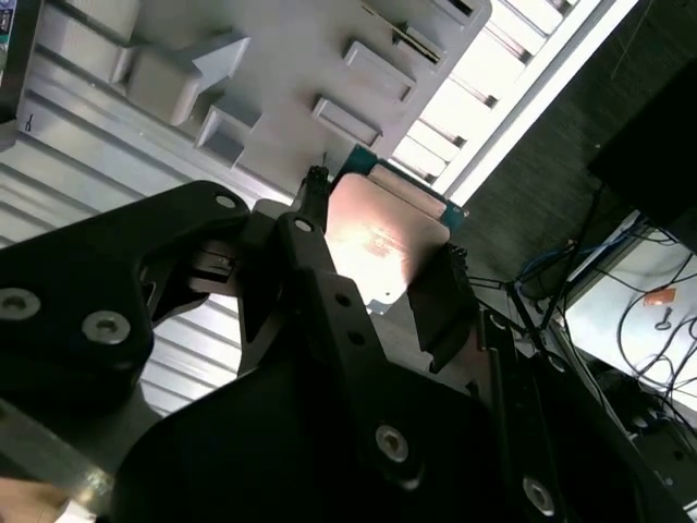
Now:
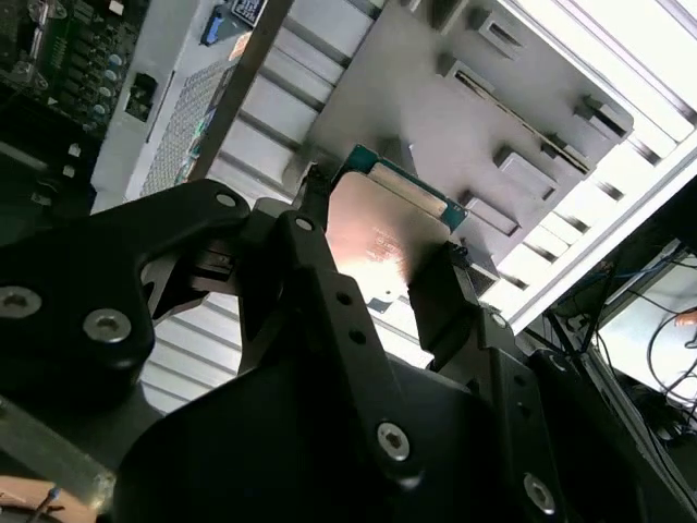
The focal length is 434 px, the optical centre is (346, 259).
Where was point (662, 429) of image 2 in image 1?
[637, 416]
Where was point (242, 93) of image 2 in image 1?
out of view
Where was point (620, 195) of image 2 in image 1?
[493, 102]
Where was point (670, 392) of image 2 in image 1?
[642, 376]
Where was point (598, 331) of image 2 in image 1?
[563, 311]
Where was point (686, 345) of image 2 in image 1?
[657, 327]
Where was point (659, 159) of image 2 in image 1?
[530, 57]
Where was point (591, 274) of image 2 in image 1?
[555, 252]
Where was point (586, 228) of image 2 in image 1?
[462, 143]
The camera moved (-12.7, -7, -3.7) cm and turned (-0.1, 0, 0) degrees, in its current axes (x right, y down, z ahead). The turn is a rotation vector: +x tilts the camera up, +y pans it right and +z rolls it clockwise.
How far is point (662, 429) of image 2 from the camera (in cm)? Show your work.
Same point in image 1: (637, 416)
Lens distortion: small
Without the rotation = (637, 416) rotated by (0.1, 0, 0) degrees = (637, 415)
Disparity in x = 637 - 662 = -25 px
Pixels from centre = 637 - 346 = 291 px
Depth = (focal length * move right - pixels from centre * move ahead) / disparity = (434 * (-12.7) - 291 * (-3.7)) / (-25) = (-5511.8 - (-1076.7)) / (-25) = -4435.1 / (-25) = 177.4 cm
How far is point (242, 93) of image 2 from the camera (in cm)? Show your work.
Same point in image 1: out of view, so can't triangulate
Estimated depth: about 32.7 cm
